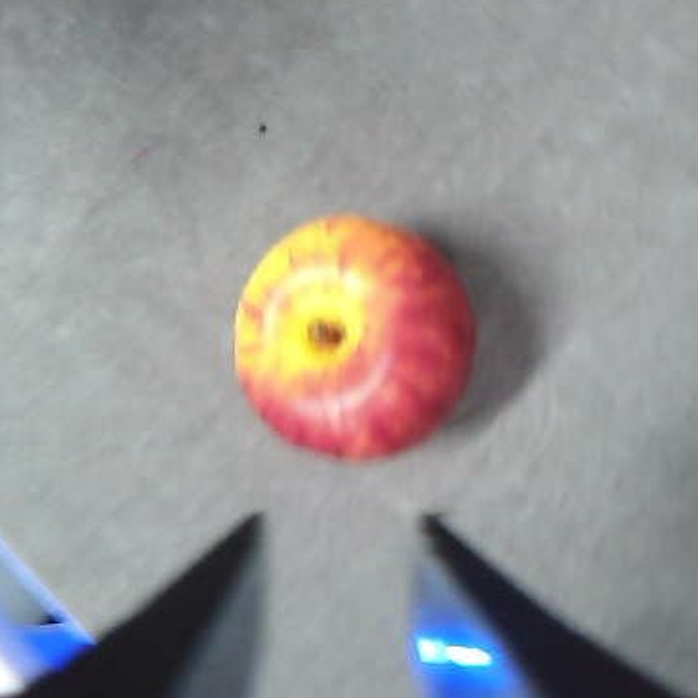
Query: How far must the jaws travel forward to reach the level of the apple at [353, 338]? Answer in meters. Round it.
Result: 0.12 m
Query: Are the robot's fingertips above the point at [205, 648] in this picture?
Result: yes
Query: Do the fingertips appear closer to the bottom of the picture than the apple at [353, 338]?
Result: yes
